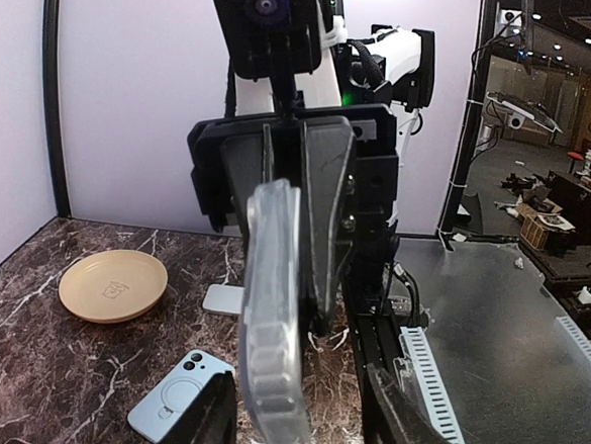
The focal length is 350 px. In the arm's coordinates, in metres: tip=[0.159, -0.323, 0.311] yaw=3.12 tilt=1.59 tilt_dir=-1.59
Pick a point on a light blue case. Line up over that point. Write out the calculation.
Light blue case: at (157, 413)
Spot straight below the gripper: below the picture
Offset right in the picture ≈ -0.144 m
Offset up in the picture ≈ 0.151 m
Picture right, in the arm's axes = (cos(yaw), sin(yaw)) = (cos(3.12), sin(3.12)) = (-1.000, 0.022)
Picture up, in the arm's axes = (-sin(yaw), cos(yaw)) = (-0.022, -1.000)
Move = offset right × picture right + offset up × picture up = -0.144 × (-1.000, 0.022) + 0.151 × (-0.022, -1.000) = (0.141, -0.154) m
Target = tip + move = (0.159, -0.323) + (0.141, -0.154) = (0.300, -0.477) m
Length of the move = √(0.141² + (-0.154)²) = 0.209 m
Lined up already (within 0.02 m)? 0.209 ≥ 0.02, so no
